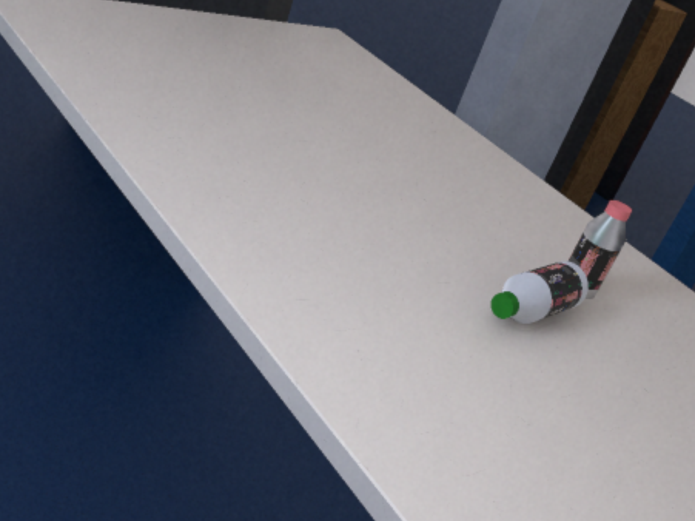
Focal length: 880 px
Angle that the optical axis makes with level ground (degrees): 28
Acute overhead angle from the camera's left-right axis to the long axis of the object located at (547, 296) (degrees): 44
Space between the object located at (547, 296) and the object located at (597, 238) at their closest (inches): 1.9
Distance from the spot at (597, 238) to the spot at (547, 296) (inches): 6.0
